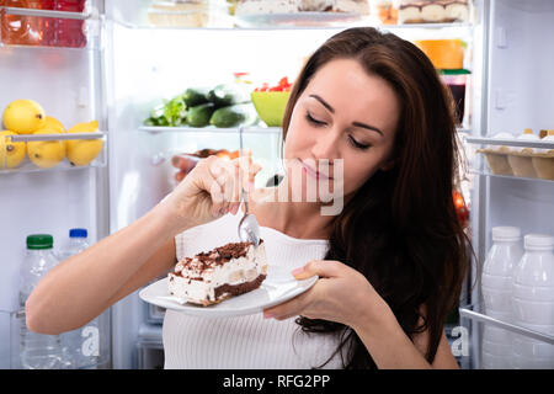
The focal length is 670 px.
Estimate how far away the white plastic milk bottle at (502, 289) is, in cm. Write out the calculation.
Opposite edges: (505, 226), (492, 368)
Real size ≈ 39.8 cm
Size in the image = √((505 − 492)² + (368 − 226)²) = 143 px
Distance from the camera = focal length × real size ÷ size in the image = 670 × 39.8 ÷ 143 = 186.5 cm
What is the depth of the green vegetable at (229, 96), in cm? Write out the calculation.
Opposite edges: (208, 98), (250, 92)
Real size ≈ 15.5 cm
Size in the image = √((250 − 208)² + (98 − 92)²) = 42 px
Distance from the camera = focal length × real size ÷ size in the image = 670 × 15.5 ÷ 42 = 247.3 cm
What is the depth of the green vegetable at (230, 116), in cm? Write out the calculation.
Opposite edges: (209, 120), (257, 114)
Real size ≈ 17.3 cm
Size in the image = √((257 − 209)² + (120 − 114)²) = 48 px
Distance from the camera = focal length × real size ÷ size in the image = 670 × 17.3 ÷ 48 = 241.5 cm
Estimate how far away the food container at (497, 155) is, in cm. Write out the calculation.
Opposite edges: (500, 133), (500, 175)
Real size ≈ 11.5 cm
Size in the image = 175 − 133 = 42 px
Distance from the camera = focal length × real size ÷ size in the image = 670 × 11.5 ÷ 42 = 183.5 cm
